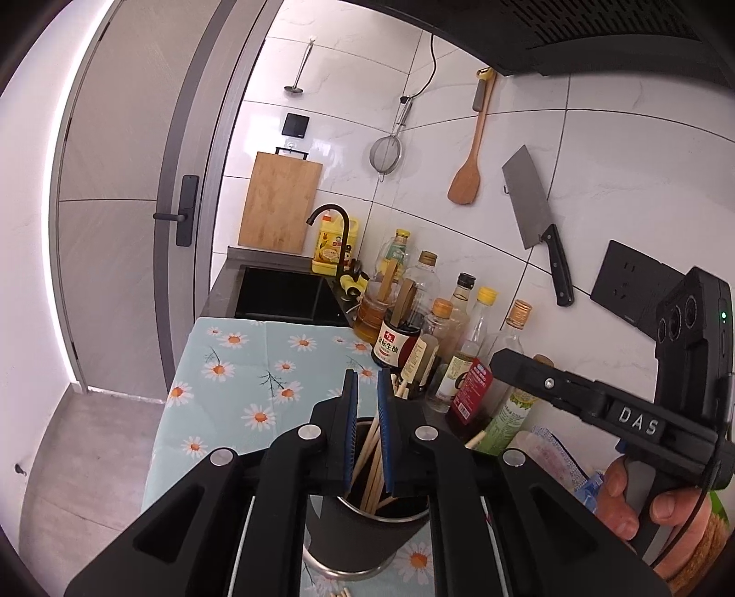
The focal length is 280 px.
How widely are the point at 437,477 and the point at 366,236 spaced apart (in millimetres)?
1112

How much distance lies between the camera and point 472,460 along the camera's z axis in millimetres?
66

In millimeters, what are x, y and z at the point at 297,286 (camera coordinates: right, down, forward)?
(-275, -80, 1067)

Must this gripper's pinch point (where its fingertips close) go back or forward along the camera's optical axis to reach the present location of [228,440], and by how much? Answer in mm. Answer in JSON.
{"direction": "forward", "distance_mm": 200}

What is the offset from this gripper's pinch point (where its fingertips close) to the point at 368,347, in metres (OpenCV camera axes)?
(-0.003, 0.061, 0.545)

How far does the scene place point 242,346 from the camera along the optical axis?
1.776 ft

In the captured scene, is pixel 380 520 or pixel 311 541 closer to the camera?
pixel 380 520

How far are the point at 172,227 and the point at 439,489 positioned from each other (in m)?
1.207

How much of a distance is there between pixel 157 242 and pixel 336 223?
74.9 centimetres

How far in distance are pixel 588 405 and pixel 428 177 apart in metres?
0.759

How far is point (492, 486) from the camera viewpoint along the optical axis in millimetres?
62

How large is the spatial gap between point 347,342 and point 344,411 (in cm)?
59.0

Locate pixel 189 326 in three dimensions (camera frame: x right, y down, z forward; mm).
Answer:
(-806, 86, 1088)

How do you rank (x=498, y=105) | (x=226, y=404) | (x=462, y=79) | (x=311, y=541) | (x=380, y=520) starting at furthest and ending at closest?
(x=462, y=79) > (x=498, y=105) > (x=226, y=404) > (x=311, y=541) > (x=380, y=520)

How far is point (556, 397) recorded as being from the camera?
4.70 inches

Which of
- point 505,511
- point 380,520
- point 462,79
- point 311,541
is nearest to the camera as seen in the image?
point 505,511

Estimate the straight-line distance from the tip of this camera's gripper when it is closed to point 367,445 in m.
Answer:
0.132

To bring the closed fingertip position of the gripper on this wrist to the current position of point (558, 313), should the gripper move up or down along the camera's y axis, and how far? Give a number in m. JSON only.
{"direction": "up", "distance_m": 0.025}

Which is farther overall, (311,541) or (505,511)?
(311,541)

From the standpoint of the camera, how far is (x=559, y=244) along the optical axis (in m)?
0.351

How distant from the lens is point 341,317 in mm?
837

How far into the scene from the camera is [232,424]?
35.9 cm

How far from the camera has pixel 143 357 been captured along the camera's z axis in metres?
1.059

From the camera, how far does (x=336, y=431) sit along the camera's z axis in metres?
0.082

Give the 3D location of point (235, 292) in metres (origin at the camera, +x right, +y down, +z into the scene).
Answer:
(-0.387, -0.043, 0.757)

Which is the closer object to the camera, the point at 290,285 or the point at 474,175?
the point at 474,175

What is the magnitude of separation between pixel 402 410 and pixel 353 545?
0.542ft
